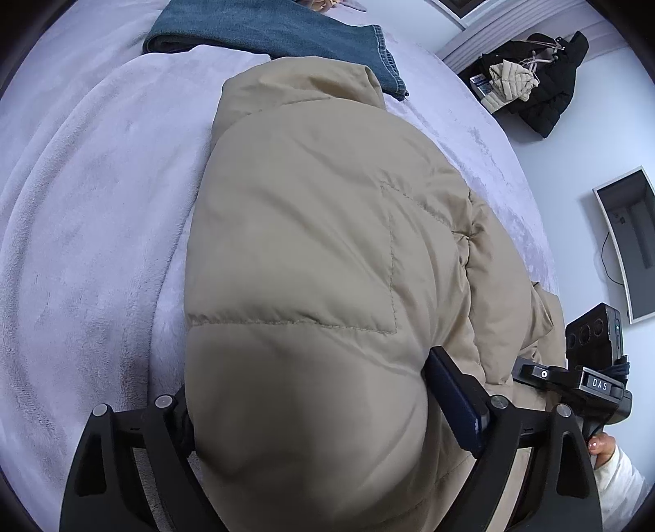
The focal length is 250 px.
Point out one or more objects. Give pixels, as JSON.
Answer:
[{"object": "jeans", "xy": [269, 29]}, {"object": "lilac bed cover", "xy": [90, 213]}]

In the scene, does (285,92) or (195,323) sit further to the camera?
(285,92)

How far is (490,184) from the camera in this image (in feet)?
1.454

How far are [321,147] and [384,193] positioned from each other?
0.097 feet

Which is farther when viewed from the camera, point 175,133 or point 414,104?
point 414,104

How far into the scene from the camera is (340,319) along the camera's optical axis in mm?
71

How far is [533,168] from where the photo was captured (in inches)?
44.93

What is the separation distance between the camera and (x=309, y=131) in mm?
87

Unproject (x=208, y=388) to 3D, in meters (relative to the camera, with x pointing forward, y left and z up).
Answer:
(0.067, 0.038, -0.034)

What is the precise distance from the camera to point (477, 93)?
42.79 inches

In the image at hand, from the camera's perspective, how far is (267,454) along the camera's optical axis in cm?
6.0

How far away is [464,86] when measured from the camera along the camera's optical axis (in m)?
0.788

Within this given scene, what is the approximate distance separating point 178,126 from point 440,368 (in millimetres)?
242

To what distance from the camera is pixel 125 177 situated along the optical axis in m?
0.121

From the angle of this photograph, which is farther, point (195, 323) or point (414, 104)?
point (414, 104)

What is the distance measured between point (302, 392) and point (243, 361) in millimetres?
19

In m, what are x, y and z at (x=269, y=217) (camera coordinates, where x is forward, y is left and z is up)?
(0.076, 0.019, 0.020)

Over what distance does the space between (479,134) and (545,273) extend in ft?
1.511
